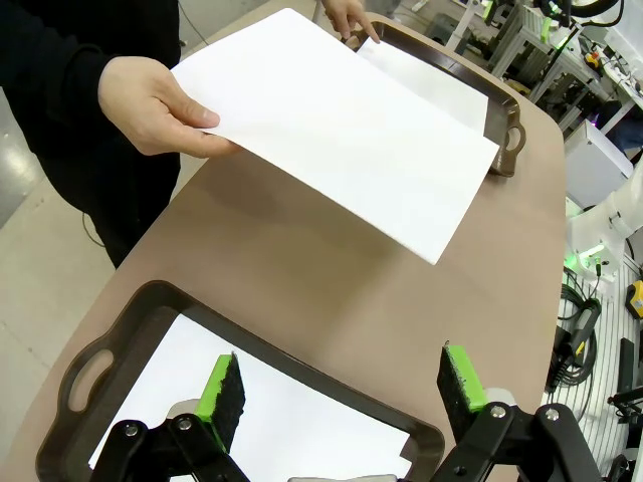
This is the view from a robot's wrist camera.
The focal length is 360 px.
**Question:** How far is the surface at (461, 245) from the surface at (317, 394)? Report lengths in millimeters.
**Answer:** It's about 306 mm.

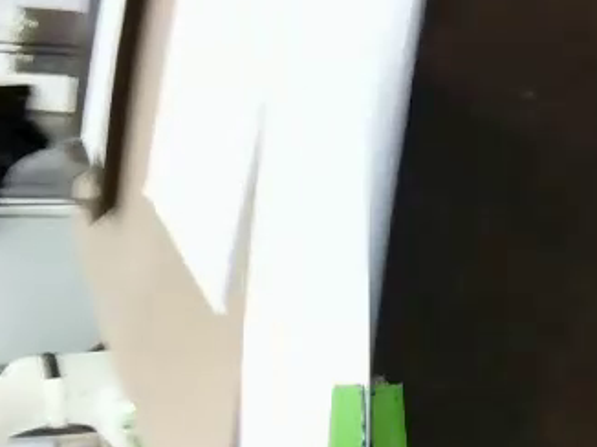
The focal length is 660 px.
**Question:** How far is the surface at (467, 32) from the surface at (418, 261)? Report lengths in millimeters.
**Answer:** It's about 84 mm.

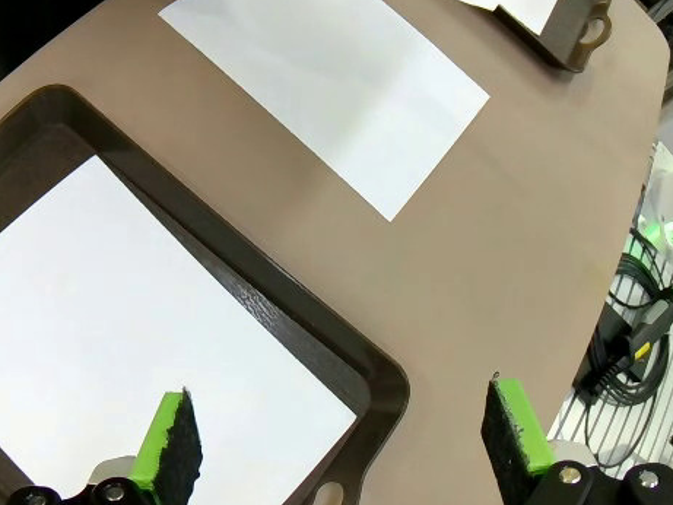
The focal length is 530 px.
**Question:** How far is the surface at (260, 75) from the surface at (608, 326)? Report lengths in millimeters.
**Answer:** It's about 603 mm.

